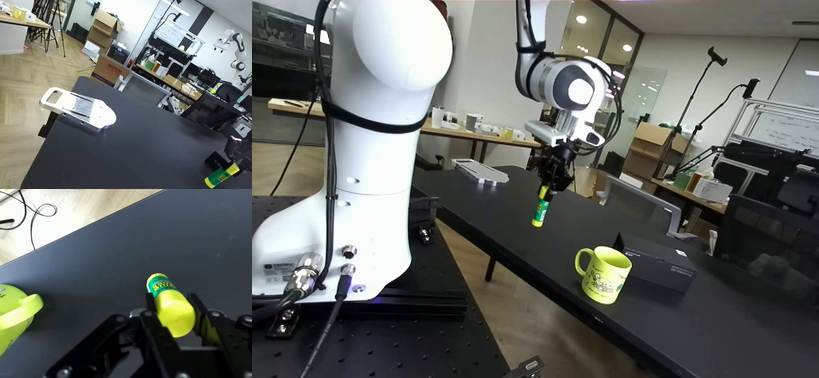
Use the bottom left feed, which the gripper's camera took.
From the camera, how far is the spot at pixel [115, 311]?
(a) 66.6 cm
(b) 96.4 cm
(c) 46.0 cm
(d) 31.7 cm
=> d
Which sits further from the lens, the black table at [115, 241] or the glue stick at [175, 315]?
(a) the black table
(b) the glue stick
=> a
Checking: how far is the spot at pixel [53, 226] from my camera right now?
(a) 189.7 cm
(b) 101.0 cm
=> b
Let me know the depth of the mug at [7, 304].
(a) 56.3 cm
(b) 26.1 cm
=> b
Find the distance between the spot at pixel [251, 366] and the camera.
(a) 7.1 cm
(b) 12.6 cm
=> a
